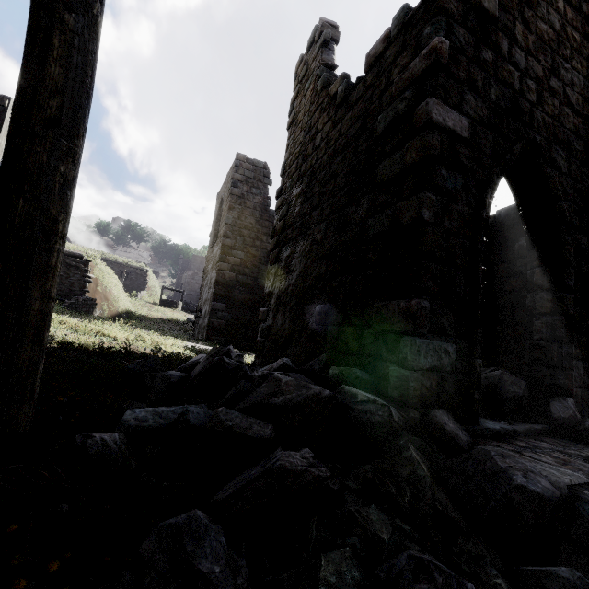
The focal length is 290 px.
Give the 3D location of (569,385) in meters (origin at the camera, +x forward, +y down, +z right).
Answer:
(4.26, 1.31, 3.98)

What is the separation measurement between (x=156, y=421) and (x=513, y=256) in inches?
355

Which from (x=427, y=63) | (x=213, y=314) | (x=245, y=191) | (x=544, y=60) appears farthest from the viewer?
(x=245, y=191)

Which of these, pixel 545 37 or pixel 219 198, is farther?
pixel 219 198

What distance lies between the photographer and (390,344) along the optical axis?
11.7 ft

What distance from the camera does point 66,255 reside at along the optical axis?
14773 millimetres

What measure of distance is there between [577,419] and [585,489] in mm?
2225

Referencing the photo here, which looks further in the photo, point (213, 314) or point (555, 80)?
point (213, 314)

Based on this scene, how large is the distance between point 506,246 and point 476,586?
845cm

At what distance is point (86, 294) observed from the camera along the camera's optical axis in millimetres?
14727

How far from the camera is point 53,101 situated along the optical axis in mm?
2092

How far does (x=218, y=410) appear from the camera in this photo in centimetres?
206

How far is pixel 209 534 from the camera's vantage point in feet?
4.66

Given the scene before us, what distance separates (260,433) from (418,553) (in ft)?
3.56

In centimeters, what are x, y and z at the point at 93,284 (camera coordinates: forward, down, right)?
(1540, -51, -1051)

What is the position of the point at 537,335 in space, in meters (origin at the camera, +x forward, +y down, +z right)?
(4.50, 0.63, 3.72)

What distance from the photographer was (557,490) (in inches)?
87.3

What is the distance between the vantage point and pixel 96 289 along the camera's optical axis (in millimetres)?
15703

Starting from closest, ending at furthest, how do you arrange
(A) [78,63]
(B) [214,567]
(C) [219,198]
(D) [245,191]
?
(B) [214,567]
(A) [78,63]
(D) [245,191]
(C) [219,198]

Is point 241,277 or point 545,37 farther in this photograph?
point 241,277

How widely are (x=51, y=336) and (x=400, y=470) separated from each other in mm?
5501

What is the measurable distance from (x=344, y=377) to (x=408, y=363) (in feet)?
2.46

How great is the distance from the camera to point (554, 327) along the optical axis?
14.5 feet
